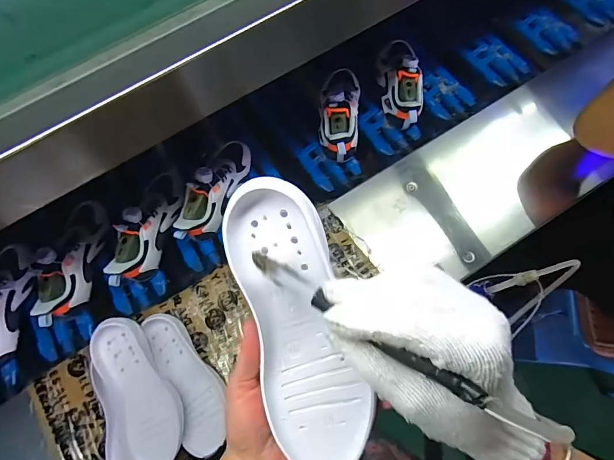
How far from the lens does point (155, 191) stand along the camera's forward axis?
0.72 m

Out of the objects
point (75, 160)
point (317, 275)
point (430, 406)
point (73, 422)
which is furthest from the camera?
point (75, 160)

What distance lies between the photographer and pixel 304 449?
0.30m

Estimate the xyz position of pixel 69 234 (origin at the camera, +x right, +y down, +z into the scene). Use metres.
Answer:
(-0.391, 0.008, 0.653)

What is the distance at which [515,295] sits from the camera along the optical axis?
3.030ft

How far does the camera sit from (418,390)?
0.23 meters

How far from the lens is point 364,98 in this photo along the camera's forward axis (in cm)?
83.1

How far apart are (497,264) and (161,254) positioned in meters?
0.89

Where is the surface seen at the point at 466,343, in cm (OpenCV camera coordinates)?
(8.4, 6.0, 20.8)

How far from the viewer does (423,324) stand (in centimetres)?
21.6

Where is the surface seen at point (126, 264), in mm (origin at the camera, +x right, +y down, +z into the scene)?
(-286, 54, 629)

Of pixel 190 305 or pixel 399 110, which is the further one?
pixel 399 110

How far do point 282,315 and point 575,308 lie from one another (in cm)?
82.6

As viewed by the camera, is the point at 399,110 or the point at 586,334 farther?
the point at 586,334

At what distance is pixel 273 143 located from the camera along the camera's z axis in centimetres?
80.0

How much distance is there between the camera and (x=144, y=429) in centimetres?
55.9

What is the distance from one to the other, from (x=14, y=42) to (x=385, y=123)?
1.904 ft

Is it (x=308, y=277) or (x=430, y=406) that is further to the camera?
(x=308, y=277)

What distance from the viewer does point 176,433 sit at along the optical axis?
55.5 cm

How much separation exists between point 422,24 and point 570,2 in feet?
1.24

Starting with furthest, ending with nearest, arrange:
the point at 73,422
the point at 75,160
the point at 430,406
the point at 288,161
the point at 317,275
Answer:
the point at 288,161 > the point at 75,160 > the point at 73,422 > the point at 317,275 > the point at 430,406

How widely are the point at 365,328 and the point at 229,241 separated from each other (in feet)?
0.41

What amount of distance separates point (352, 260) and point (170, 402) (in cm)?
34.8
